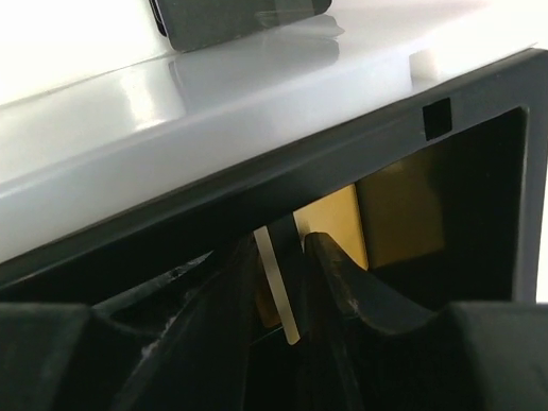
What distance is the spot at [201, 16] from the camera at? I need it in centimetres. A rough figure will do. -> 12 centimetres.
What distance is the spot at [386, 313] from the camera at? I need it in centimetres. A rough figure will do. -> 7 centimetres.
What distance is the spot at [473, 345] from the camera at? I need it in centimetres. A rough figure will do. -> 3 centimetres.
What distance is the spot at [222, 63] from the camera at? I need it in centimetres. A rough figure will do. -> 9 centimetres.
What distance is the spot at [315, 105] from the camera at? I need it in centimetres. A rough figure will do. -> 7 centimetres.
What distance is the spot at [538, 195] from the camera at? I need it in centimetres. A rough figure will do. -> 10 centimetres.
